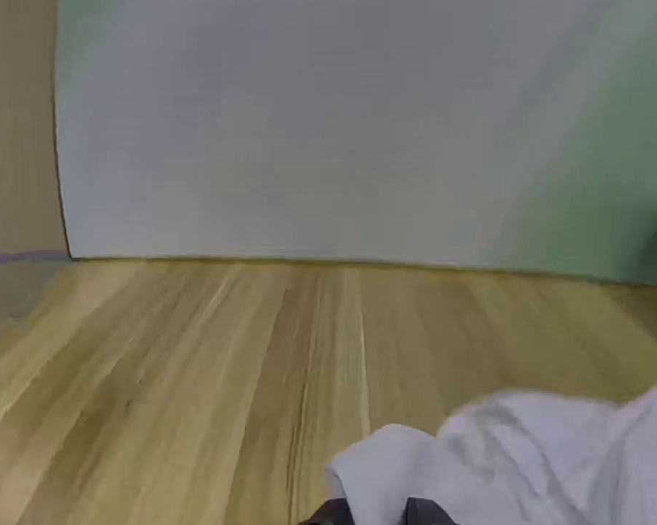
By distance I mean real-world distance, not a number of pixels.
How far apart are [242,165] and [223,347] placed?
0.257 m

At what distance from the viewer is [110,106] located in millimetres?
508

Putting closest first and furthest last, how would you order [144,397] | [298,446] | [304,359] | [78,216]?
[298,446] → [144,397] → [304,359] → [78,216]

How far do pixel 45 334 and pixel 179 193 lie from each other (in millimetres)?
253

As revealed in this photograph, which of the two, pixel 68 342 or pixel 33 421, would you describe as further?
pixel 68 342

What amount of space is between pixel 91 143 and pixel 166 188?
0.458 feet

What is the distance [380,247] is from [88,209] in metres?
0.433

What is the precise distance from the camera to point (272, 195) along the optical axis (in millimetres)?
538

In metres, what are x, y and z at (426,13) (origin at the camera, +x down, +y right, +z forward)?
(-0.314, 0.110, 0.449)

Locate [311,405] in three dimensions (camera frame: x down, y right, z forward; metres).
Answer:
(0.109, -0.014, 0.302)

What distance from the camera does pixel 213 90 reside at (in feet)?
1.632

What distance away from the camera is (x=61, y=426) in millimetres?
266

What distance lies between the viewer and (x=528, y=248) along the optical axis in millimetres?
532

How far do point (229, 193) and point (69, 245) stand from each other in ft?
0.936

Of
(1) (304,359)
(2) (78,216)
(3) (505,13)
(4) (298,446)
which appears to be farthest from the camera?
(2) (78,216)

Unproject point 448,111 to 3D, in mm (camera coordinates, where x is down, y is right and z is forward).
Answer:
(-194, 145, 486)

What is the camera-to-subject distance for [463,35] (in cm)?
45.3

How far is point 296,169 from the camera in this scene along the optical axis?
0.524 metres

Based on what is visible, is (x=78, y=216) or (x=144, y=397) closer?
(x=144, y=397)

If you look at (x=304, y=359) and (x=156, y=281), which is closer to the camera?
(x=304, y=359)

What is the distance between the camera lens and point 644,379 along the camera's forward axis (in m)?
0.316

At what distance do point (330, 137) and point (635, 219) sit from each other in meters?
0.456

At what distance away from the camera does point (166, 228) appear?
56.1cm
